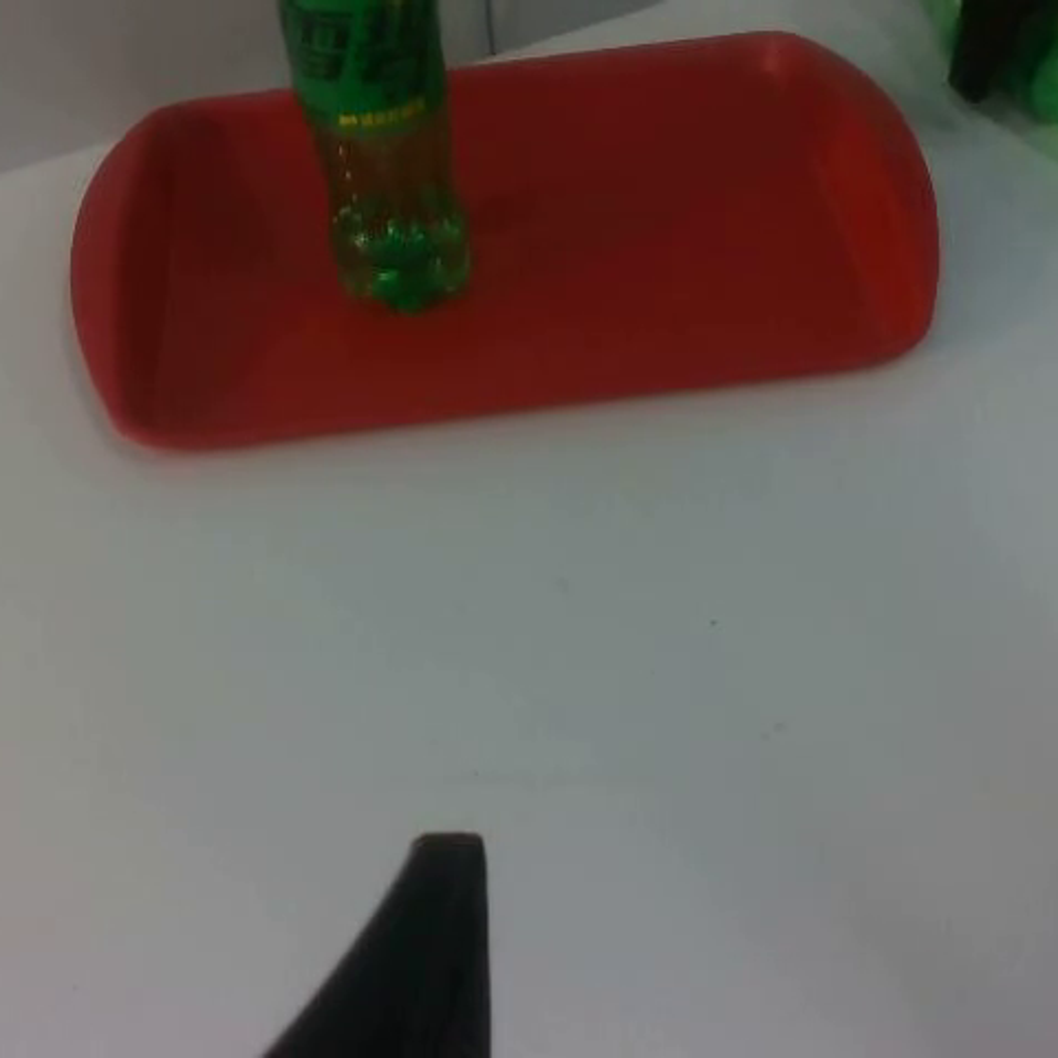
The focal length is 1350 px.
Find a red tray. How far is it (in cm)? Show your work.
Pixel: (702, 214)
Endpoints: (73, 292), (928, 184)
Span in the image = √((928 − 73)² + (292 − 184)²) = 862 px
Real span ≈ 38.1 cm
Depth = focal length × real span ÷ span in the image = 1350 × 38.1 ÷ 862 = 59.7 cm
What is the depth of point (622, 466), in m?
0.549
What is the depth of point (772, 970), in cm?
41.0
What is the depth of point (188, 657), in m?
0.500
